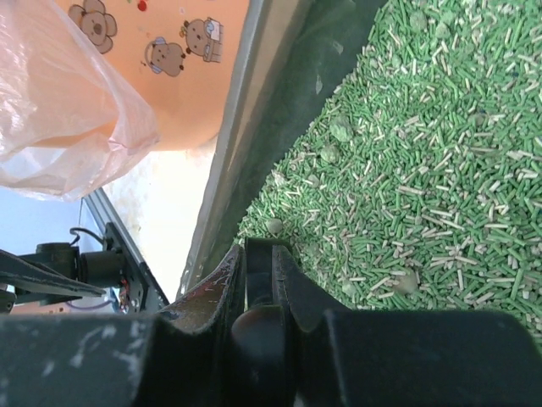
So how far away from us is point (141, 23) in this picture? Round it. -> 0.22 m
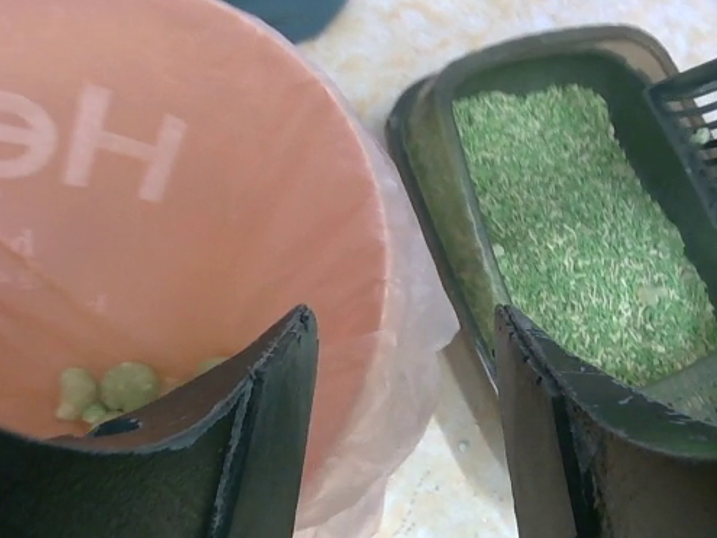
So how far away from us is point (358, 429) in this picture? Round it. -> 0.18 m
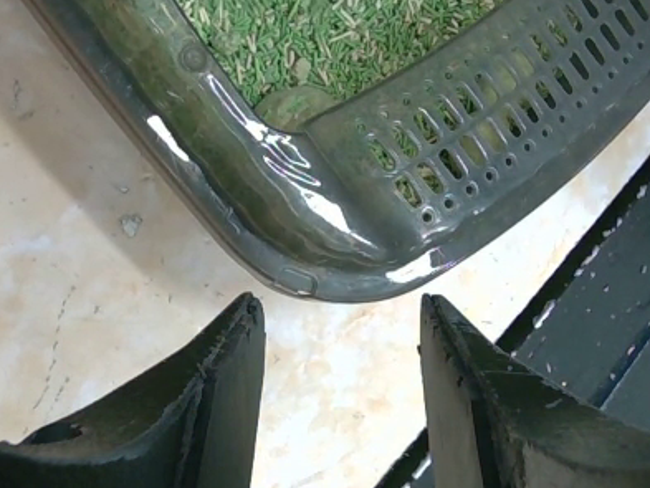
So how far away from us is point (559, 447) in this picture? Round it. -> 0.07 m
